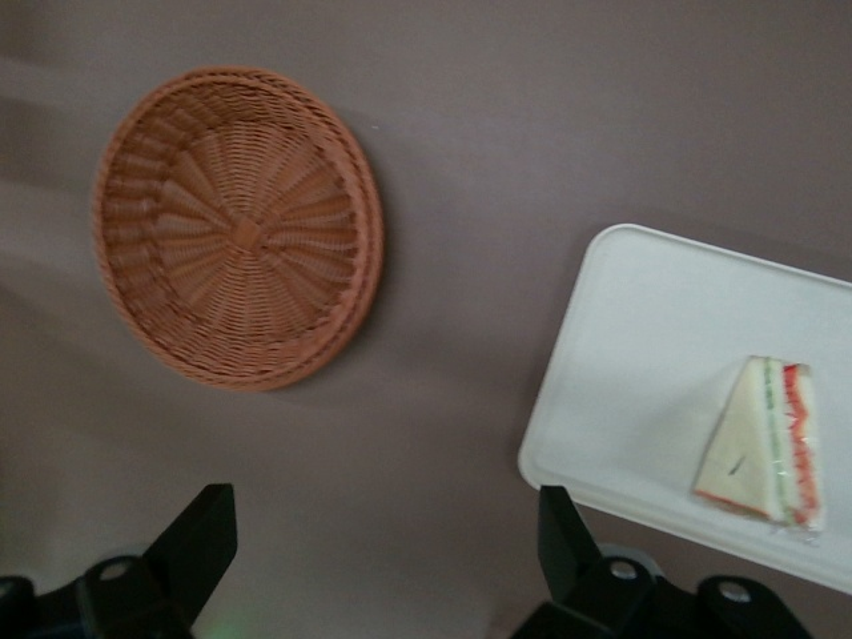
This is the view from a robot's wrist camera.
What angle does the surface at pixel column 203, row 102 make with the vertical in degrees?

30°

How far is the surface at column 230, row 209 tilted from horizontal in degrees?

2°

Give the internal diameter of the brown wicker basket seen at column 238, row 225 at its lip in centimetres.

27 centimetres

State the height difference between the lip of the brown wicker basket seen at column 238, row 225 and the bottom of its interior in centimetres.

5 centimetres

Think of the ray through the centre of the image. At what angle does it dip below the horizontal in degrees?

77°

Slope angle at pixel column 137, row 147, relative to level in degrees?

62°

